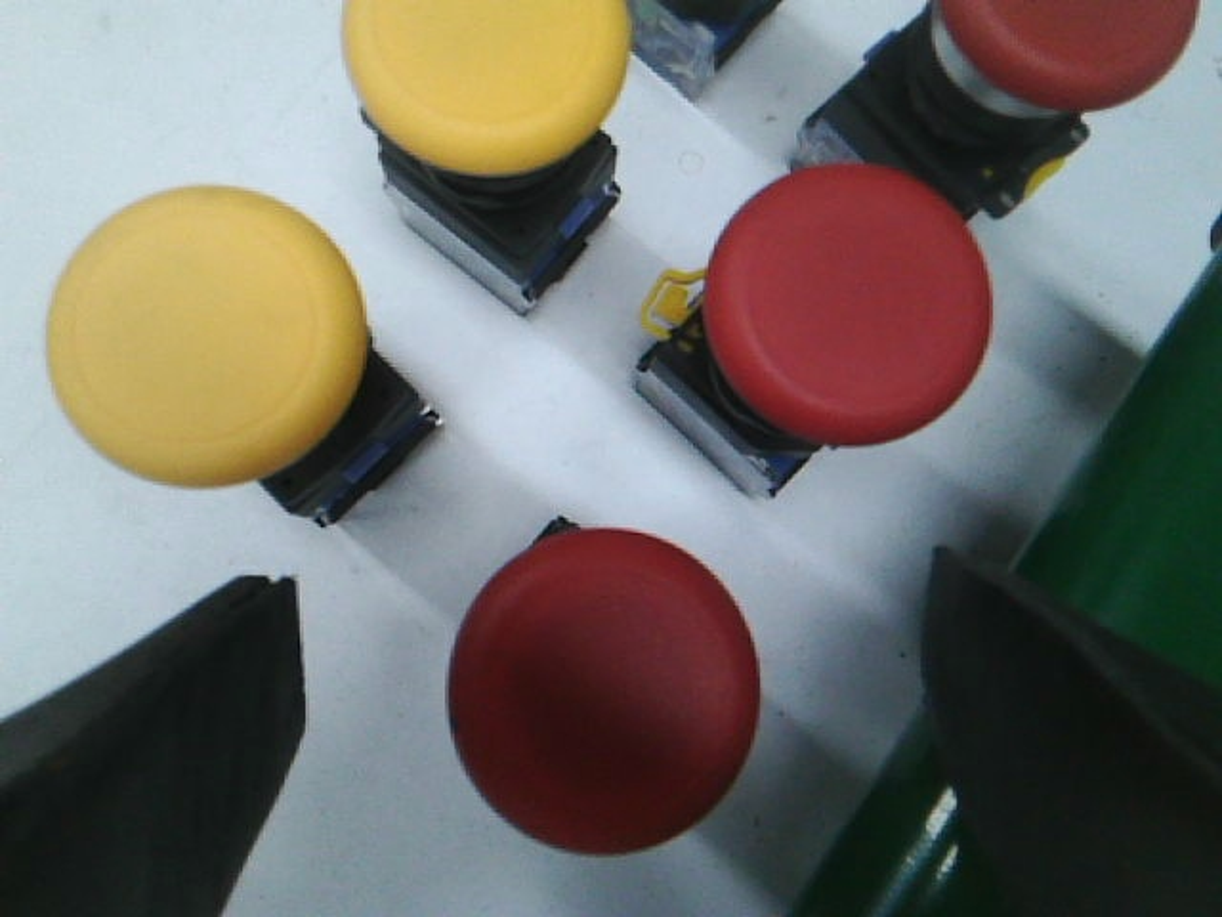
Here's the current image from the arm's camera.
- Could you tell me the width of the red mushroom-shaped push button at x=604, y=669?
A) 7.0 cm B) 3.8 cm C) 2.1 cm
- B)
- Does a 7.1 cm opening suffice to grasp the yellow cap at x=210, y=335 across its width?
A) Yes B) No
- A)
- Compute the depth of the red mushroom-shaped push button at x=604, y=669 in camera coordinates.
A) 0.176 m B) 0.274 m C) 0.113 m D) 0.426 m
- C)
